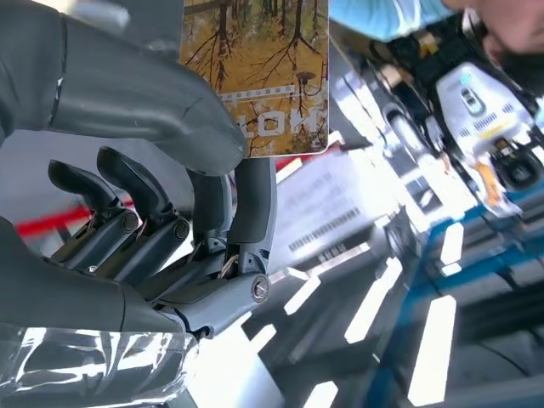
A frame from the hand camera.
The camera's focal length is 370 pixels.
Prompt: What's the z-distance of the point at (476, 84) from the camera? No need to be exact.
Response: The camera is 172 centimeters from the point at (476, 84).

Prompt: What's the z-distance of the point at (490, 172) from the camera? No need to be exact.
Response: The camera is 182 centimeters from the point at (490, 172).

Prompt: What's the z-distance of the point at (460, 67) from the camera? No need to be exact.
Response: The camera is 174 centimeters from the point at (460, 67).

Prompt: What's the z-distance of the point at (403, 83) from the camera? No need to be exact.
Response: The camera is 195 centimeters from the point at (403, 83).

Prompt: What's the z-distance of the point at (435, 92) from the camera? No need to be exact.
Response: The camera is 185 centimeters from the point at (435, 92).

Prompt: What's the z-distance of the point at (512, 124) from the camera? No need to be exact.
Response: The camera is 168 centimeters from the point at (512, 124).

